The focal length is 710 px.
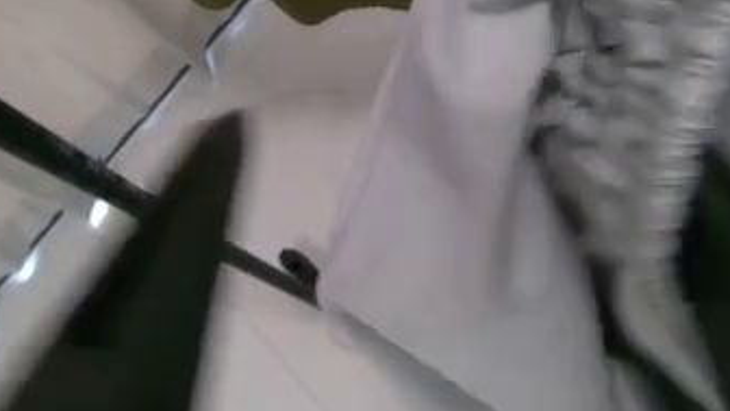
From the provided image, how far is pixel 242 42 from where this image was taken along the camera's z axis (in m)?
1.61

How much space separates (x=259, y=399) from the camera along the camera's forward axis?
48.79 inches

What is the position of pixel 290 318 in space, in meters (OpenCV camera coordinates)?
(-0.130, 0.198, 1.274)

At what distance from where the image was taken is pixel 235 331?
1.31m

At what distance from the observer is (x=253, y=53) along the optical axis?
1.59 m

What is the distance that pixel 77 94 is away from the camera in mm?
1525

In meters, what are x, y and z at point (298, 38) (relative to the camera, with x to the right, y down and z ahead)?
(-0.145, -0.370, 1.546)

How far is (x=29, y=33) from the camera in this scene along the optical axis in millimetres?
1390

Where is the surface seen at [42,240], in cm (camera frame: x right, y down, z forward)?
(-72.7, 7.7, 162.1)

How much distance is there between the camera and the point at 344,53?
1.47 m

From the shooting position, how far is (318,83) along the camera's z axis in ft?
4.82

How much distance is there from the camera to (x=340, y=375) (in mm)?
1191
